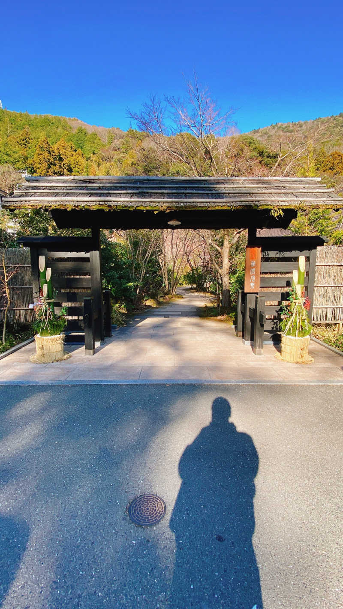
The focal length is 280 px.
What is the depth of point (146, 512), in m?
1.898
